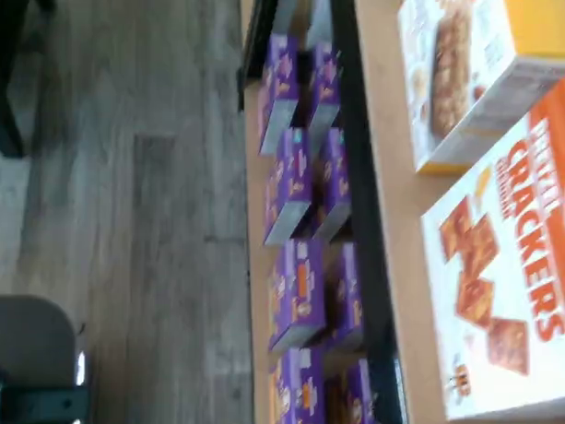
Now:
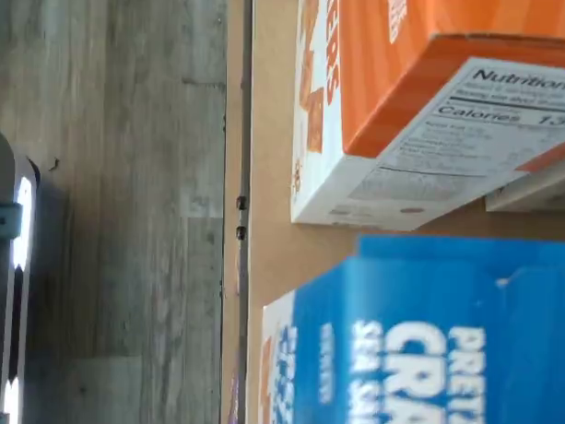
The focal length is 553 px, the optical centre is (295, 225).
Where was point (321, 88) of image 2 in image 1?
[520, 321]
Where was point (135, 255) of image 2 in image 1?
[162, 420]
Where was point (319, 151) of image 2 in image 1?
[522, 373]
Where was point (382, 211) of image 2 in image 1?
[555, 415]
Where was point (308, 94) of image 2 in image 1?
[481, 314]
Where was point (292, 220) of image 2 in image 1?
[449, 418]
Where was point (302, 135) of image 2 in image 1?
[471, 346]
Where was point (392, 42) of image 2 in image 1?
out of view
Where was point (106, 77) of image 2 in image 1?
[132, 240]
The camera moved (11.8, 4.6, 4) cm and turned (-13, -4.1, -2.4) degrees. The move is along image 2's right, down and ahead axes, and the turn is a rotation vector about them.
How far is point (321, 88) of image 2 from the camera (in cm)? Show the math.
Match in image 1: (520, 321)
Lens distortion: small
Corrected for the turn = (520, 321) rotated by (13, 4.1, 2.4) degrees = (562, 206)
Shift in x = 562 - 321 = 241 px
Pixels from centre = 562 - 295 = 267 px
Depth = (focal length * move right - pixels from centre * move ahead) / shift = (553 * 11.8 - 267 * 4) / 241 = (6525.4 - 1068) / 241 = 5457.4 / 241 = 22.6 cm
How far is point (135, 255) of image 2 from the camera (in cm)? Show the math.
Match in image 1: (162, 420)
Lens distortion: small
Corrected for the turn = (162, 420) rotated by (13, 4.1, 2.4) degrees = (204, 281)
Shift in x = 204 - 135 = 69 px
Pixels from centre = 204 - 295 = -91 px
Depth = (focal length * move right - pixels from centre * move ahead) / shift = (553 * 11.8 - (-91) * 4) / 69 = (6525.4 - (-364)) / 69 = 6889.4 / 69 = 99.8 cm
